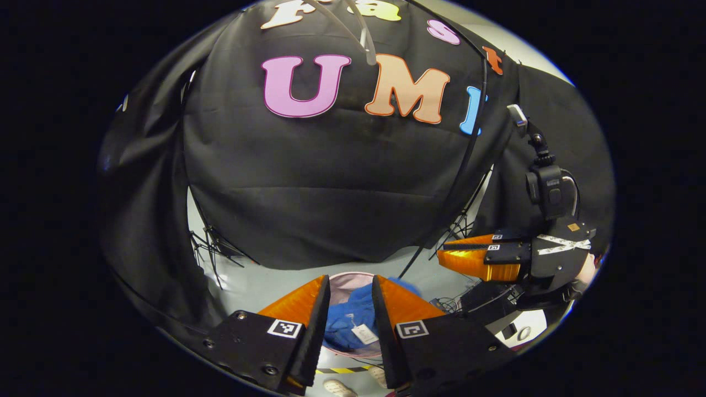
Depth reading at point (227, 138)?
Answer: 0.416 metres
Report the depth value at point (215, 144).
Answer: 0.412 metres
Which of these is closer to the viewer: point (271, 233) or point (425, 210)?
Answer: Point (271, 233)
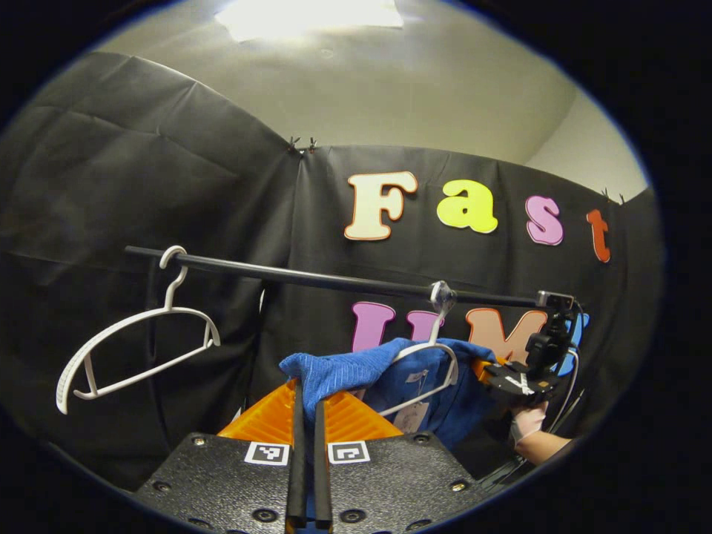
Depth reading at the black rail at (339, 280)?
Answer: 0.258 metres
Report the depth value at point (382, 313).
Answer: 0.717 metres
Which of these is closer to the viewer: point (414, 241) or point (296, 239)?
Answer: Point (414, 241)
